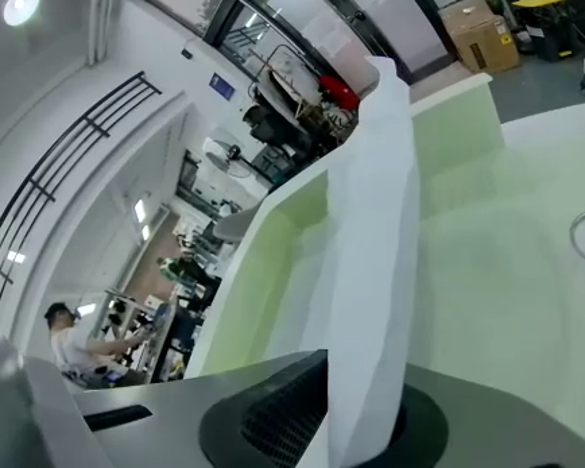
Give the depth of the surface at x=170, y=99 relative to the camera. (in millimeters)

Somewhere near 3089 mm.

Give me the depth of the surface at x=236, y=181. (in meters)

Maybe 4.072 m.

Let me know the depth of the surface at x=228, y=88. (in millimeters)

Looks like 2929 mm.

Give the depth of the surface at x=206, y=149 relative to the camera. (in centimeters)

Its depth is about 375.6 cm.

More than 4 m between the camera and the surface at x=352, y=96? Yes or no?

no

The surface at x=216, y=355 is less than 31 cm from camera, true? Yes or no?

yes

